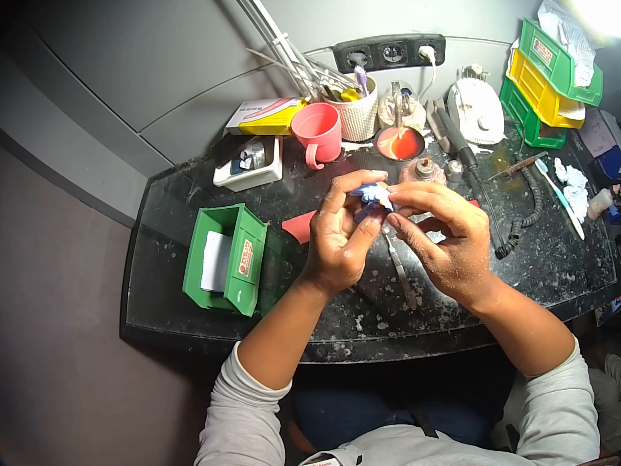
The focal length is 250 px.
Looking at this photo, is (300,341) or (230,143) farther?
(230,143)

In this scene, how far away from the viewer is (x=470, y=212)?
187 millimetres

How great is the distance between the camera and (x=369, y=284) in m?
0.359

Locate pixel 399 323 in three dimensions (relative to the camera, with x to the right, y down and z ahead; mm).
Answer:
(128, 131, 324)

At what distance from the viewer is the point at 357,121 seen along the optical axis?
1.330ft

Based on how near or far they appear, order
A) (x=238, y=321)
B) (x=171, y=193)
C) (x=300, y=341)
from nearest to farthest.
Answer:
(x=300, y=341)
(x=238, y=321)
(x=171, y=193)

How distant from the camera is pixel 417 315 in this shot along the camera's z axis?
1.049 ft

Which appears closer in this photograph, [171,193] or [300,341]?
[300,341]

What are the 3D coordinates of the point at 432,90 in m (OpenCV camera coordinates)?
(0.266, -0.323, 0.434)

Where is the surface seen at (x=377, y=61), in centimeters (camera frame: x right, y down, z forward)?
(12.2, -33.4, 38.2)

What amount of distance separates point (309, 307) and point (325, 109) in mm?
337

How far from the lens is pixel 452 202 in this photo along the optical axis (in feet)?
0.648

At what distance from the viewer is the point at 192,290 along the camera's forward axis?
37.1cm

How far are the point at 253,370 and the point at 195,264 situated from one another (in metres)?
0.199

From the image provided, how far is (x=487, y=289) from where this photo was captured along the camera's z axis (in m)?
0.200

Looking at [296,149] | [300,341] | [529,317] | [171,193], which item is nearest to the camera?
[529,317]

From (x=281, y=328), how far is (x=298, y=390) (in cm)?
36.7

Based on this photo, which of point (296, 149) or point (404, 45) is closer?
point (404, 45)

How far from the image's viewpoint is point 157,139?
21.58 inches

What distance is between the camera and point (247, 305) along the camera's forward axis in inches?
15.09

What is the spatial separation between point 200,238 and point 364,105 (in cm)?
35.7

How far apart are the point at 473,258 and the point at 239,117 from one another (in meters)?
0.467

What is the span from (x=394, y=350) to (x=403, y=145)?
0.296 meters
